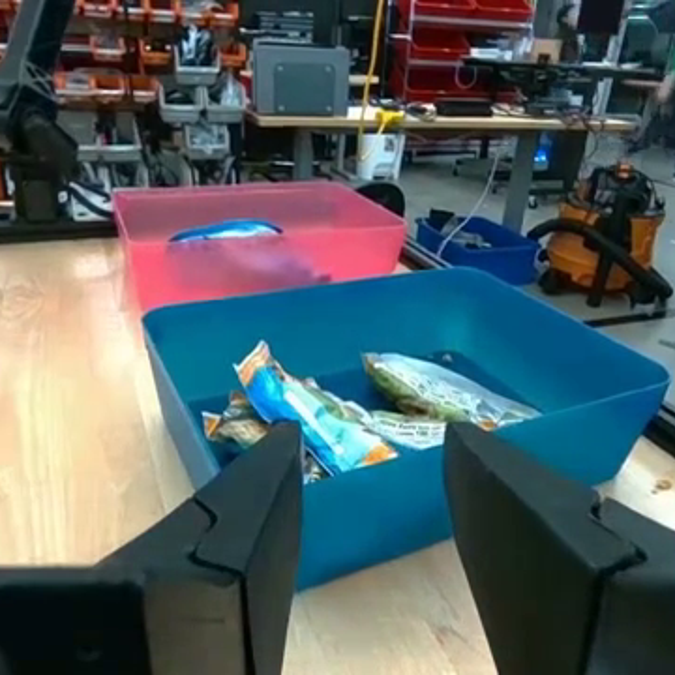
Work out how far left or right the blue bin at pixel (x=537, y=383) is from the claw. (in cm) -> Right 13.3 cm.
